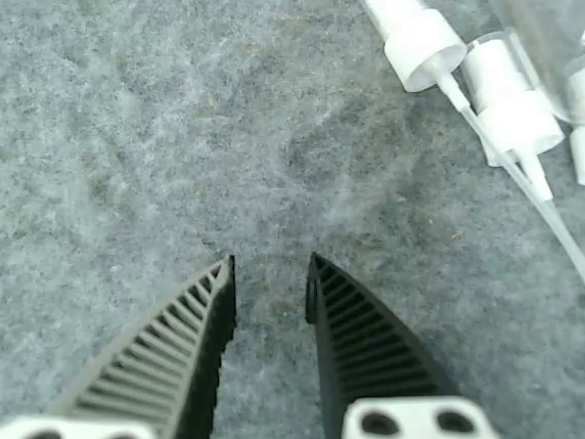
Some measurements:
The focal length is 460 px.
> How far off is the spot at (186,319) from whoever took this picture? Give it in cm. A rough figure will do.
~11 cm
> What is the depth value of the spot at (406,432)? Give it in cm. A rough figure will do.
~7 cm
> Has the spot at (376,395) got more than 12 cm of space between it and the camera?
no
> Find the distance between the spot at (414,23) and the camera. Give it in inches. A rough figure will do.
~6 in
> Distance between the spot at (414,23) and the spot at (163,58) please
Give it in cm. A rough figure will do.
~9 cm
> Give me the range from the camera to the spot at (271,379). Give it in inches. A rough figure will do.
~5 in
